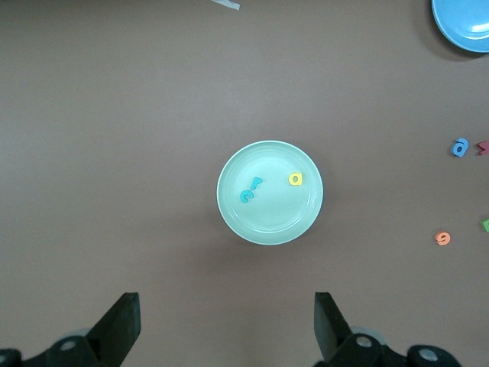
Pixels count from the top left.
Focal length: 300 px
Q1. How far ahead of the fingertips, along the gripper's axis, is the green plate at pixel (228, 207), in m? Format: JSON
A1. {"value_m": 0.399}

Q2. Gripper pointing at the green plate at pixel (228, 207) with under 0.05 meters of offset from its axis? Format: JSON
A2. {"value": true}

